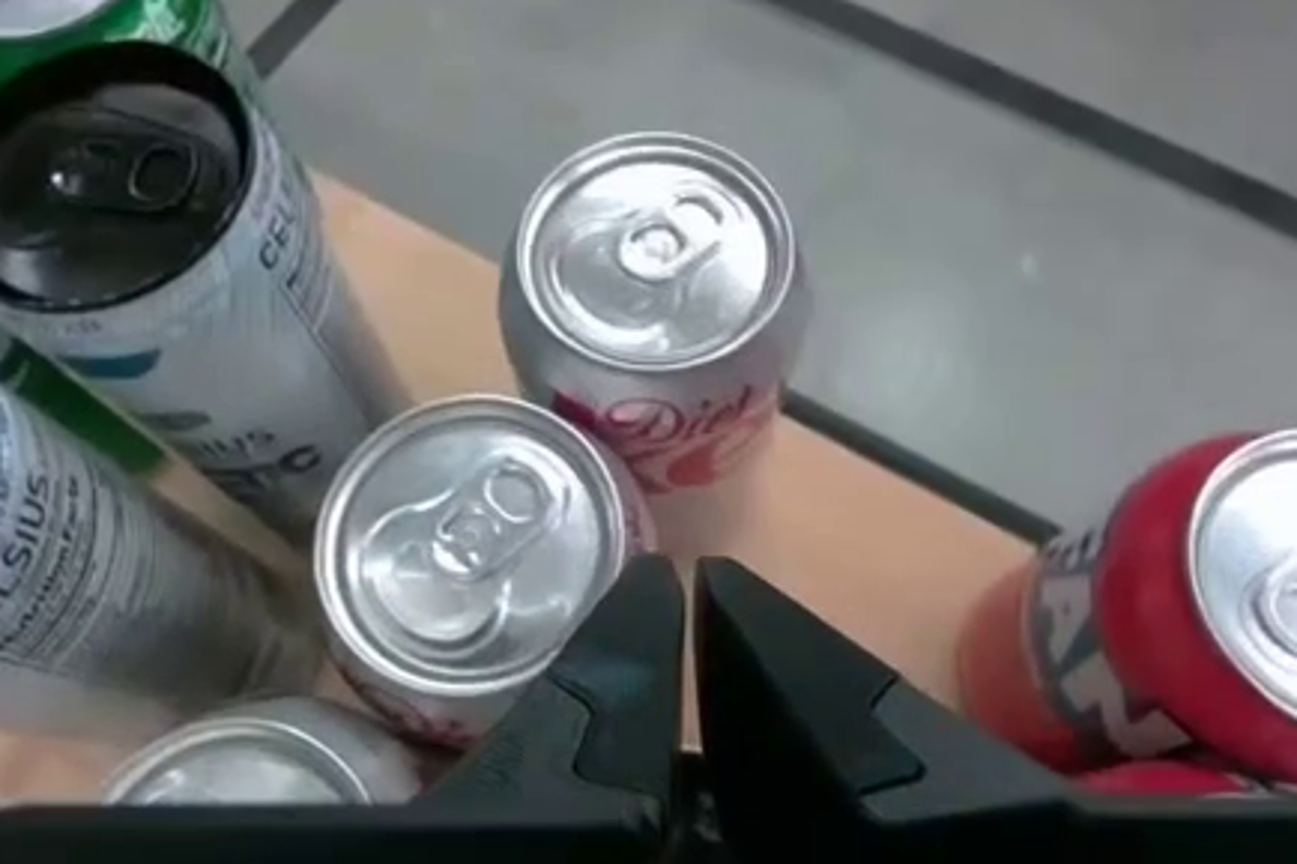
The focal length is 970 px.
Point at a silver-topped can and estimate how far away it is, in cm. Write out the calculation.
Location: (476, 545)
Edges: (352, 683), (561, 421)
Span in the image = sqrt((561 - 352)**2 + (683 - 421)**2) = 335 px
Actual span ~ 5.8 cm
Depth = focal length * actual span / span in the image = 970 * 5.8 / 335 = 16.8 cm
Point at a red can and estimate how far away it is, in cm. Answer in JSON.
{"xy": [1244, 629], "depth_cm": 15.8}
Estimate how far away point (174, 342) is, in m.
0.162
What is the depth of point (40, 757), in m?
0.416
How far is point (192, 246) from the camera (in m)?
0.155
